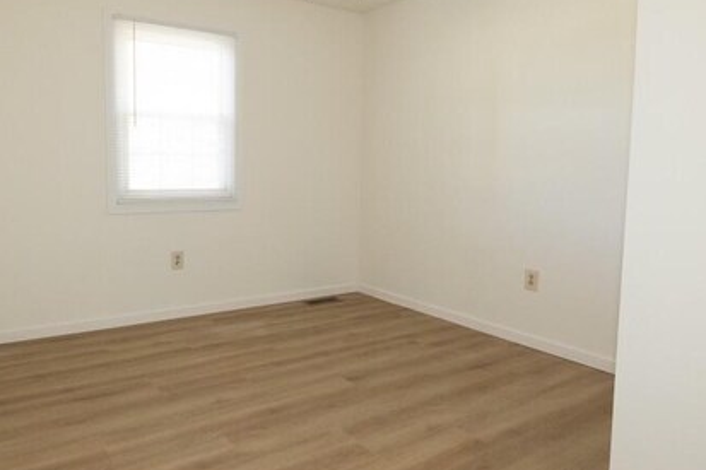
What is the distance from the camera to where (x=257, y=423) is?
2271 millimetres

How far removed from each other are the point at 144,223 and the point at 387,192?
203cm

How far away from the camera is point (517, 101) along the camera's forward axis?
11.3ft

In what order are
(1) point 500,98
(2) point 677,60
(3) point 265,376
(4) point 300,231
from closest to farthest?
(2) point 677,60 → (3) point 265,376 → (1) point 500,98 → (4) point 300,231

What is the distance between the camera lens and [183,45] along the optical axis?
3.52 m

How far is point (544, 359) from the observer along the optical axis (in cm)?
330

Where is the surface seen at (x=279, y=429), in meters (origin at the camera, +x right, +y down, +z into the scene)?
(-0.33, 0.83, 2.23)

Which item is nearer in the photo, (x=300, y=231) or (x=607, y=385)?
(x=607, y=385)

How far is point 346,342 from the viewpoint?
3.38 meters

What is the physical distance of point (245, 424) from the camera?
2251 millimetres

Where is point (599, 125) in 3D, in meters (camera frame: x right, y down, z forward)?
(1.38, -0.63, 3.09)

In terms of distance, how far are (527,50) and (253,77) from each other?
1.95 meters

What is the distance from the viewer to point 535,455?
2.20 metres

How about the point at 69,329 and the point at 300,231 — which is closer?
the point at 69,329

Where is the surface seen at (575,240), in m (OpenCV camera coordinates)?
(1.29, 0.02, 3.26)

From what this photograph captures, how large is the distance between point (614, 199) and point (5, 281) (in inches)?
143

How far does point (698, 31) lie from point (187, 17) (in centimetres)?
305

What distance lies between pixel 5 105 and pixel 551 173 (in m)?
3.38

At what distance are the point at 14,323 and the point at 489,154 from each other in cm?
331

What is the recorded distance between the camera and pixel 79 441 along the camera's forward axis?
2009 millimetres

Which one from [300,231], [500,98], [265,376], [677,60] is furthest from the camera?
[300,231]

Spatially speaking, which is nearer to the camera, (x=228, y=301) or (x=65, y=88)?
(x=65, y=88)

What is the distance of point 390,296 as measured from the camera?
4470 millimetres
